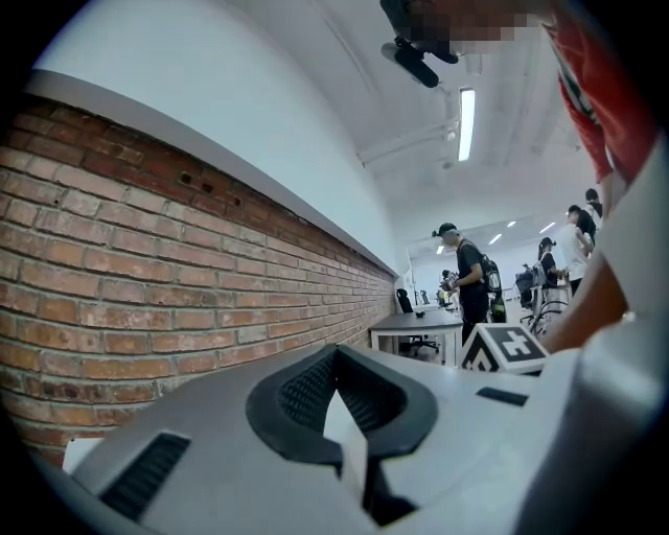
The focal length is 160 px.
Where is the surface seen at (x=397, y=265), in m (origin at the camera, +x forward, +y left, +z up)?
(3.177, -1.333, 0.029)

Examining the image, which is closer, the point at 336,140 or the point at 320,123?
the point at 320,123

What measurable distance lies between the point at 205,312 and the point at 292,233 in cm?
50.2

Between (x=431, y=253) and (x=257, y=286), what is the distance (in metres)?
4.836

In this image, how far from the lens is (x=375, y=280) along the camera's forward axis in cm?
192.8

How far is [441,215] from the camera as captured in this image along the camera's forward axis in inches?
113.43

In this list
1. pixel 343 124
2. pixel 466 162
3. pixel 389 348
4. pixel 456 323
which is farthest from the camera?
pixel 466 162

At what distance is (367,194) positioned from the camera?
1770 mm

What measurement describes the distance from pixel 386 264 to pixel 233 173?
187.9cm

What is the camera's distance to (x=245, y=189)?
528mm

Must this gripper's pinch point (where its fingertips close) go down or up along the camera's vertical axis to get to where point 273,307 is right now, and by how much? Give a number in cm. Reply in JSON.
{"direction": "down", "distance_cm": 10.1}

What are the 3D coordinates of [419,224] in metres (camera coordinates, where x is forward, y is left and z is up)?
(3.105, -1.845, 0.935)

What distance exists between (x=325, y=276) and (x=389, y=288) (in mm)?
1999

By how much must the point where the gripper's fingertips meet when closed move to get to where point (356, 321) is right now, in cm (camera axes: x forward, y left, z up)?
(111.5, -17.5, -38.2)

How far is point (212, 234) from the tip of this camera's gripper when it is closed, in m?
0.509

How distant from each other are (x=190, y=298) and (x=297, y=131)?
0.896m

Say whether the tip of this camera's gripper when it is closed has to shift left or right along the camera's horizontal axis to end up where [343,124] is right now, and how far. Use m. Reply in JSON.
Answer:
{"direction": "right", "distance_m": 0.113}

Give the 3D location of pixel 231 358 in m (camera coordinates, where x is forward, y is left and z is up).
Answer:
(0.388, 0.309, -0.277)

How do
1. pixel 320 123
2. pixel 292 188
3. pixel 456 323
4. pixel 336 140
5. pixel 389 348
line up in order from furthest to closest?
pixel 389 348
pixel 336 140
pixel 456 323
pixel 320 123
pixel 292 188

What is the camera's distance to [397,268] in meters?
3.063

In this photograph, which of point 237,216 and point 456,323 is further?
point 456,323

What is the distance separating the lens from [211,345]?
35.0cm

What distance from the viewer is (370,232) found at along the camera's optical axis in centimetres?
152.2

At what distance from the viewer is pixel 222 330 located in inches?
15.28

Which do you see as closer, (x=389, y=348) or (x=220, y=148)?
(x=220, y=148)

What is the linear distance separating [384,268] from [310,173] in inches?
68.62

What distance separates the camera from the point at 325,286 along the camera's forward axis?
91.6cm
